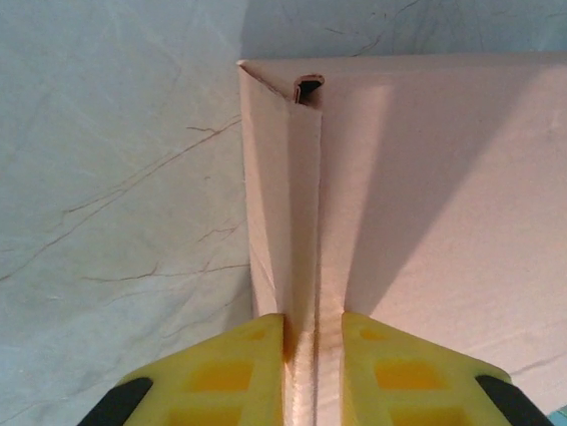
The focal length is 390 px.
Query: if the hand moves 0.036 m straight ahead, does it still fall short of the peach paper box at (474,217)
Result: nope
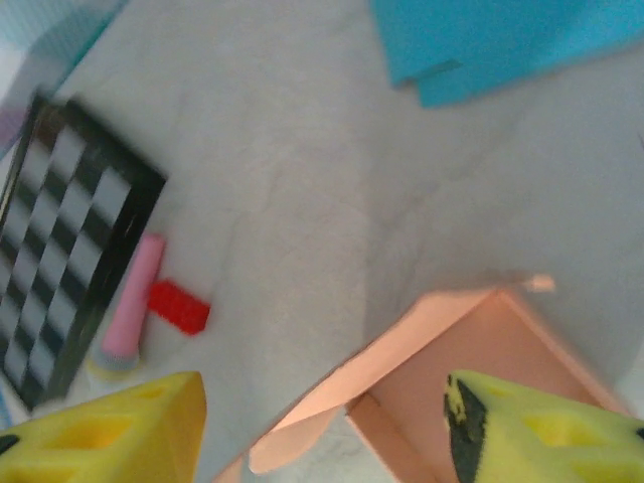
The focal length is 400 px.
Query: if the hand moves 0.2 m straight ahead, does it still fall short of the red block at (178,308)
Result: yep
